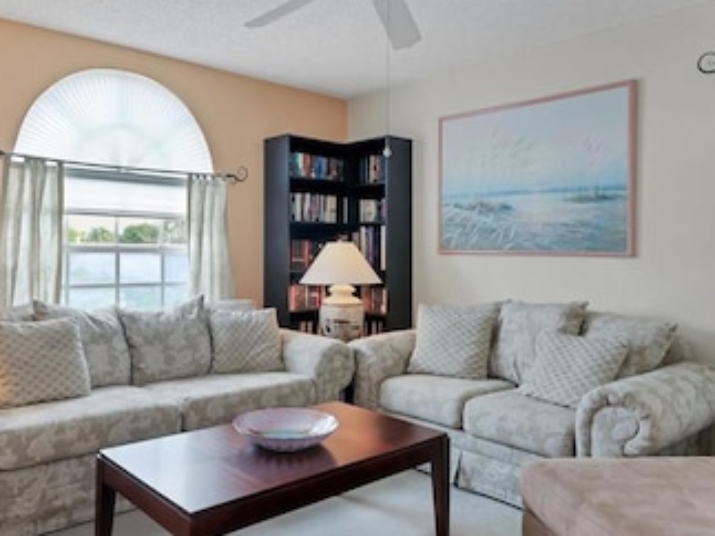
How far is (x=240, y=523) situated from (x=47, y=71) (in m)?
2.92

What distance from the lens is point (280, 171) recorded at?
451cm

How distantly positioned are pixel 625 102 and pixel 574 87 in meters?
0.33

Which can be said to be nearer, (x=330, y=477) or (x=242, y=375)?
(x=330, y=477)

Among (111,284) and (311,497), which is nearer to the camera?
(311,497)

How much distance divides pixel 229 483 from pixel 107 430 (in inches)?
38.5

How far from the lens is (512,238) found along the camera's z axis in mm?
4264

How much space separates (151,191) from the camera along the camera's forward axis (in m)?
4.04

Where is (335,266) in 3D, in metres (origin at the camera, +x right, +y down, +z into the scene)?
(-0.16, -0.01, 3.84)

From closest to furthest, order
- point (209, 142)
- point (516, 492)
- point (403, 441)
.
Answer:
point (403, 441) → point (516, 492) → point (209, 142)

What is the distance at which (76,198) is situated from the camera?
3.67m

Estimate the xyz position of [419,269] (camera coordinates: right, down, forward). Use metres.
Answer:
(0.44, 0.01, 4.83)

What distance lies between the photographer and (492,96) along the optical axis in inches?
172

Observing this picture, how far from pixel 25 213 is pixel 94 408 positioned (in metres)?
1.35

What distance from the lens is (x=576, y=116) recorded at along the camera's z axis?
3.96 metres

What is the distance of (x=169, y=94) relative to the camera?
13.3ft

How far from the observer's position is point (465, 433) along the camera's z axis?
3.23m

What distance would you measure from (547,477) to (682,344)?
1755 millimetres

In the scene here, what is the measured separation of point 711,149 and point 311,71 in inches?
98.6

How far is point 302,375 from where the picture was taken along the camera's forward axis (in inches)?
144

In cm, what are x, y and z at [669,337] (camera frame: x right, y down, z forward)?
(158, 36, 342)

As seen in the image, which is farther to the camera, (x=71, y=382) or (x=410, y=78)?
(x=410, y=78)

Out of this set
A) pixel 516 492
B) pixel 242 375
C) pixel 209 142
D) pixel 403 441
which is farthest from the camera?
pixel 209 142
